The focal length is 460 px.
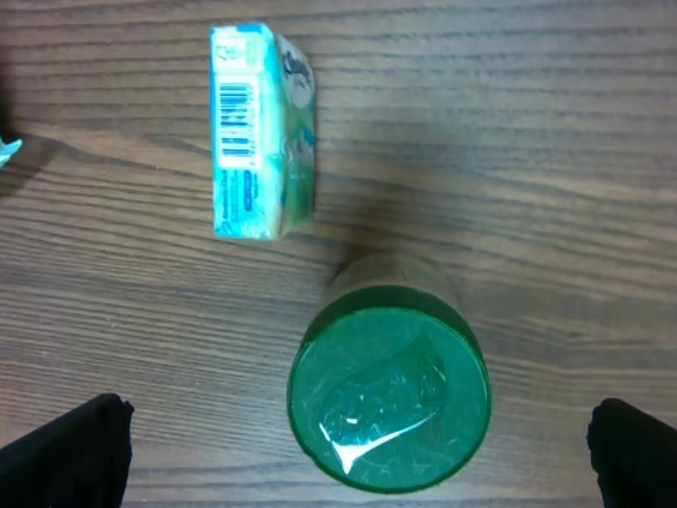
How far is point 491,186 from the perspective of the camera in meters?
0.206

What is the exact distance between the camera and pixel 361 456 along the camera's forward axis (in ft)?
0.480

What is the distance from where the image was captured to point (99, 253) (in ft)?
0.779

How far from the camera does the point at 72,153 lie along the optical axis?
0.228 meters

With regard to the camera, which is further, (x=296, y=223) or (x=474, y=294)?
(x=474, y=294)

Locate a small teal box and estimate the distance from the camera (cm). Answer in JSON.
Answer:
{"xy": [261, 130], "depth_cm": 16.2}

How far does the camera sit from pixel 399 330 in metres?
0.137

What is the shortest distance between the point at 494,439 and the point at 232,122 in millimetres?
196

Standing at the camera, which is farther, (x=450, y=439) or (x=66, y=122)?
(x=66, y=122)

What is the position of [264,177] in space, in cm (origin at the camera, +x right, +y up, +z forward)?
(-2.6, 2.8, 16.6)

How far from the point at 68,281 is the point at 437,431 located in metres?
0.201

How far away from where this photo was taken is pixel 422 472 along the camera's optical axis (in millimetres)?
144

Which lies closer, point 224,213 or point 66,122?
point 224,213

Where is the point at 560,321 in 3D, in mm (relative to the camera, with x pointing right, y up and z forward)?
(108, -32, 214)

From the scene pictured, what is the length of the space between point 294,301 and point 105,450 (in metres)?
0.142

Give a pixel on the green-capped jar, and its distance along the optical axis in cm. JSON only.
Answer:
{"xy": [388, 388], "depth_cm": 14.1}

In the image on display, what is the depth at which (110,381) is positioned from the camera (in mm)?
252

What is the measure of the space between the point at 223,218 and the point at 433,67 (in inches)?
4.44

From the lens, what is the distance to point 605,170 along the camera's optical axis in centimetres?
19.8
